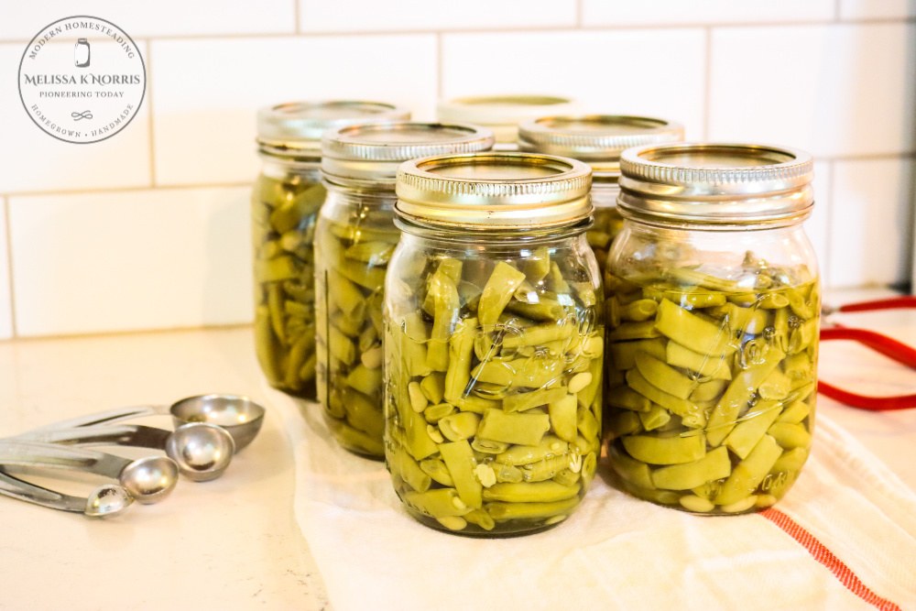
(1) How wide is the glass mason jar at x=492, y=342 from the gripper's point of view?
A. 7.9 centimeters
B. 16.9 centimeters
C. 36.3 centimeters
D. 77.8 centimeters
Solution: A
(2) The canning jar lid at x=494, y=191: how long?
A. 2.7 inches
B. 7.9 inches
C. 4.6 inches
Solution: A
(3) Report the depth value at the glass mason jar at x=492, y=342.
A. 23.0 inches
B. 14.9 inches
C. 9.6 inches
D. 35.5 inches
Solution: A
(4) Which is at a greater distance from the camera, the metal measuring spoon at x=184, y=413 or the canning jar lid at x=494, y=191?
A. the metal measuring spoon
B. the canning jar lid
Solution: A
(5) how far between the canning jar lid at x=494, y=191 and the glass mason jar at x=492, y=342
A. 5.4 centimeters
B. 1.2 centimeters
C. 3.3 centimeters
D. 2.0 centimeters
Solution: A
